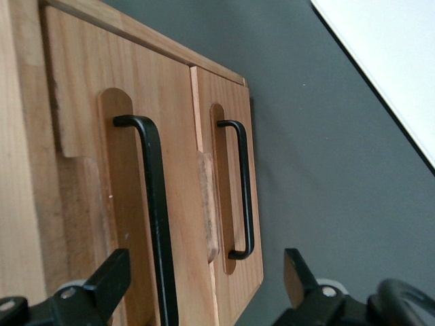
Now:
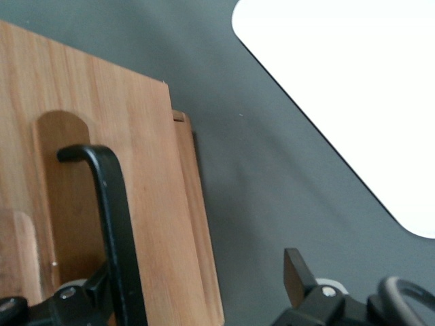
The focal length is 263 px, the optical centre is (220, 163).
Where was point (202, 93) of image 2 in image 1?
[267, 60]
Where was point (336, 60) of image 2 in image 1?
[420, 36]
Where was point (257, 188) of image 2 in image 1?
[315, 159]
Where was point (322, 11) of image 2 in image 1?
out of view
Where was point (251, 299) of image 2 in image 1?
hidden
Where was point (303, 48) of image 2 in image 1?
[385, 21]
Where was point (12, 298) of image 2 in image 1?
on the gripper
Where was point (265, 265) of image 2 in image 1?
[313, 232]
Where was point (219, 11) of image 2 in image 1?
out of view
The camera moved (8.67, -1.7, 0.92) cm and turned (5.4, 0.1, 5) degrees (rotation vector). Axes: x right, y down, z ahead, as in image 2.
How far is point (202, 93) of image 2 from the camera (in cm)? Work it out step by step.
Match in image 1: (267, 60)
Lens distortion: small
Corrected for the turn = (267, 60) rotated by (-5.4, -0.1, -5) degrees = (257, 84)
Parallax in x = 257 - 202 = 55 px
Pixels from centre = 257 - 220 = 37 px
Depth = (focal length * move right - pixels from centre * move ahead) / parallax = (263 * 8.67 - 37 * 0.92) / 55 = (2280.21 - 34.04) / 55 = 2246.17 / 55 = 40.8 cm
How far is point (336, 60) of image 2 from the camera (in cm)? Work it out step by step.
Match in image 1: (420, 36)
Lens distortion: small
Corrected for the turn = (420, 36) rotated by (-5.4, -0.1, -5) degrees = (401, 50)
Parallax in x = 401 - 336 = 65 px
Pixels from centre = 401 - 220 = 181 px
Depth = (focal length * move right - pixels from centre * move ahead) / parallax = (263 * 8.67 - 181 * 0.92) / 65 = (2280.21 - 166.52) / 65 = 2113.69 / 65 = 32.5 cm
